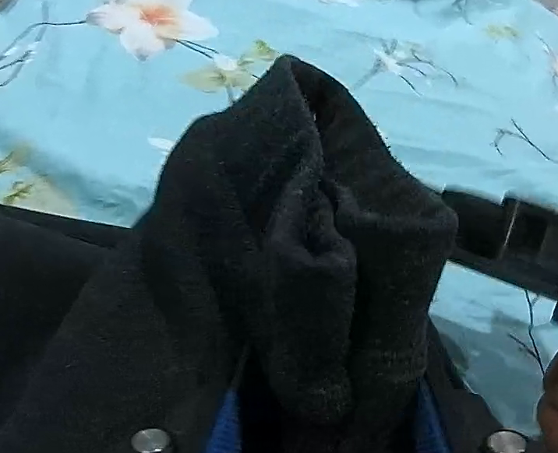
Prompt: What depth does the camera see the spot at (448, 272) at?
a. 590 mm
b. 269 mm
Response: b. 269 mm

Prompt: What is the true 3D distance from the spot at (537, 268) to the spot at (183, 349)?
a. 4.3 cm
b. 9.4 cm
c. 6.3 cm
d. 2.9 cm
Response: b. 9.4 cm

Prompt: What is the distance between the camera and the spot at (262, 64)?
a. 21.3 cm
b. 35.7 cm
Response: b. 35.7 cm

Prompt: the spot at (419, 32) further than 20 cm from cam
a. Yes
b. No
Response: a. Yes

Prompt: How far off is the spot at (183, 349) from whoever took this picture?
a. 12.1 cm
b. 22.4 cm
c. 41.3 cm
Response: a. 12.1 cm

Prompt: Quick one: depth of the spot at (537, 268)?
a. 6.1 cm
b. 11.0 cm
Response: b. 11.0 cm

